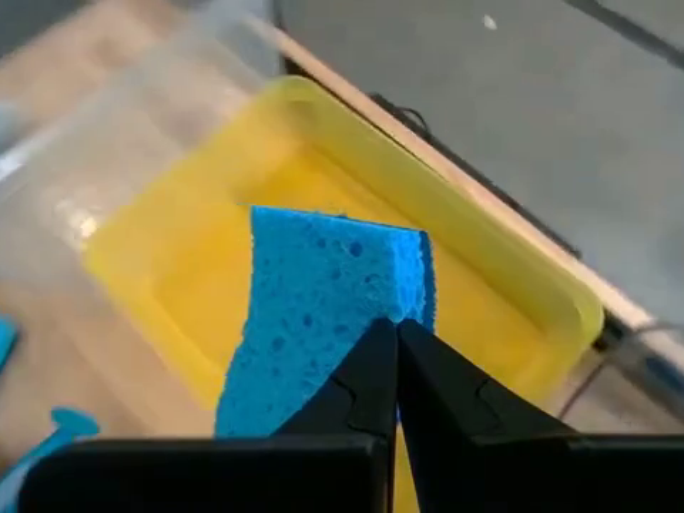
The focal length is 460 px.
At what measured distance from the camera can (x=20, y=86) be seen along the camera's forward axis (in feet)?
1.383

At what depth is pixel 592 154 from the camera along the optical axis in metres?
1.293

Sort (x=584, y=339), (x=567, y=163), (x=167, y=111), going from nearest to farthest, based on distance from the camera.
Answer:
(x=584, y=339)
(x=167, y=111)
(x=567, y=163)

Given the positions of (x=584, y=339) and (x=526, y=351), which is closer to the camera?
(x=584, y=339)

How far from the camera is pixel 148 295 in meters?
0.325

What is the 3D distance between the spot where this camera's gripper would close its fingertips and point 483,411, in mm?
46

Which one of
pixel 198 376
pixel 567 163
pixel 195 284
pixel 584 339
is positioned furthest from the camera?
pixel 567 163

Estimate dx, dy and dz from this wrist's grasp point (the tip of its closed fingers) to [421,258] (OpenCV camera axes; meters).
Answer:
(0.007, -0.018, 0.014)

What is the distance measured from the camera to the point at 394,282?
107mm

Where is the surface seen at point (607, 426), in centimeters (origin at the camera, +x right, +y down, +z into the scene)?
(16.3, 10.4, 27.6)

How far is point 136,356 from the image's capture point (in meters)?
0.318

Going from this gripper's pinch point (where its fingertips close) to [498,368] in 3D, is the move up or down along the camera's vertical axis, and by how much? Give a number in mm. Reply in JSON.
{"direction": "down", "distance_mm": 53}

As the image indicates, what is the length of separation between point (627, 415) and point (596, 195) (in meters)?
1.132

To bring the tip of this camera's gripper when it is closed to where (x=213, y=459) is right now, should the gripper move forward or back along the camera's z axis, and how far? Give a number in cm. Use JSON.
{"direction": "back", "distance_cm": 7.3}

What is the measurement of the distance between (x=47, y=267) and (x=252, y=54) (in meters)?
0.242

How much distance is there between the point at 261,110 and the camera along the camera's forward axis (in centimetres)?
31.3

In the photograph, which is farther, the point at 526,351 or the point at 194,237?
the point at 194,237

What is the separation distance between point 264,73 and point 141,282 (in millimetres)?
207

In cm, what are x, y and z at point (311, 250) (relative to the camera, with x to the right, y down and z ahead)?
(-0.8, -0.2, 12.1)

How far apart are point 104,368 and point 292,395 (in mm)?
249

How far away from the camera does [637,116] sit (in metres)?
1.325

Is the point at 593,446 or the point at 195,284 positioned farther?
the point at 195,284

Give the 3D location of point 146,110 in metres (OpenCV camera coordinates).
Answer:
(-0.167, -0.125, 0.399)

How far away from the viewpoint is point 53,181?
1.242ft

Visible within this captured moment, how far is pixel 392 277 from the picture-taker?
0.107 meters

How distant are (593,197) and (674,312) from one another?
1.167 ft

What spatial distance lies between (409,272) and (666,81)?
1.661 metres
